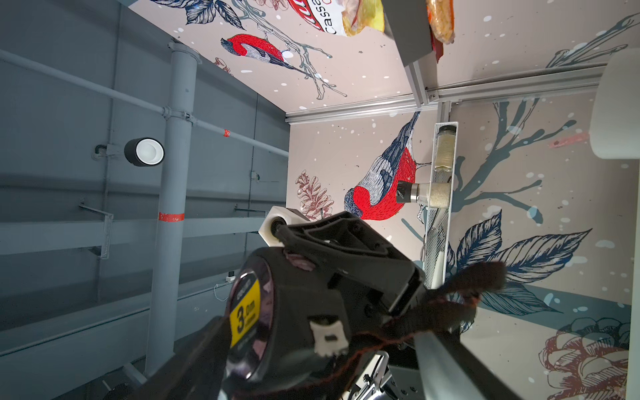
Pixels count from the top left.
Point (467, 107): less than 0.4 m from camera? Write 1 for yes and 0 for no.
0
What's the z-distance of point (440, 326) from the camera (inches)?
3 in
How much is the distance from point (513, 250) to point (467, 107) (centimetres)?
37 cm
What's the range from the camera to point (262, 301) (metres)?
0.09 m
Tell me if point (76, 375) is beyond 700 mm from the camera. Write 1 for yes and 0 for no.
1
